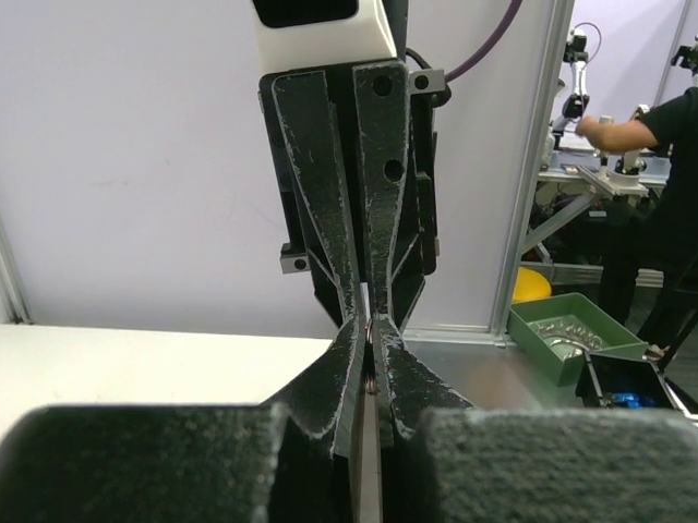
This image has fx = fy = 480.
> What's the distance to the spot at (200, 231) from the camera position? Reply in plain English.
36.9 inches.
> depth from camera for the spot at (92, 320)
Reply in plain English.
Roughly 40.9 inches from the viewpoint.
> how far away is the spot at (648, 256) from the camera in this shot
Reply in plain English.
Around 69.7 inches.
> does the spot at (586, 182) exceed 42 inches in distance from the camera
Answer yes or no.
Yes.
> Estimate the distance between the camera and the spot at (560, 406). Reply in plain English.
It's roughly 31.0 inches from the lens.
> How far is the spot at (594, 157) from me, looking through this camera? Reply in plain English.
Estimated at 91.4 inches.
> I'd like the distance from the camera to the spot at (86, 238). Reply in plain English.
I'd say 37.7 inches.
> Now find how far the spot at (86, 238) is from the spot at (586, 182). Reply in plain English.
About 75.2 inches, straight-line.
